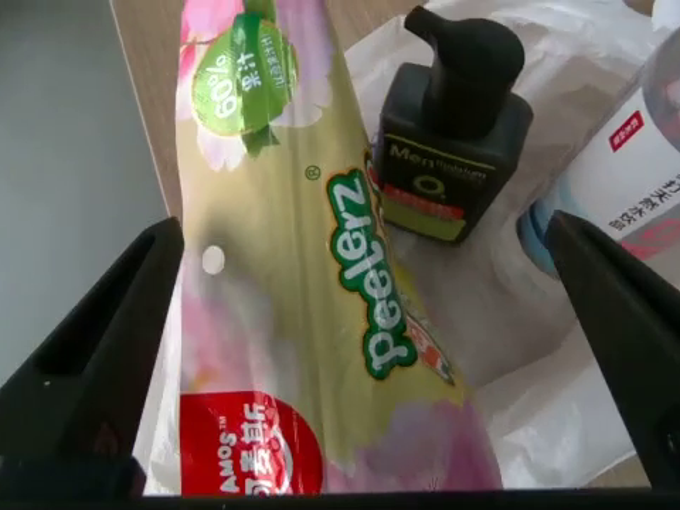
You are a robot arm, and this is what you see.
the spot at (111, 131) vs the pump bottle at (456, 135), which is further away
Return JSON.
Answer: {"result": "spot at (111, 131)"}
Please compare the spot at (269, 170) and the spot at (21, 247) and say which is nearer to the camera. Return JSON.
Answer: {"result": "spot at (269, 170)"}
What's the front-to-back distance from the spot at (267, 162) to the spot at (437, 224), relative to the camera? Report lengths in cm. Return JSON.
Answer: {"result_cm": 10.1}
Camera distance of the spot at (89, 241)? Report lengths in cm. Return JSON.
Answer: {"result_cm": 95.9}
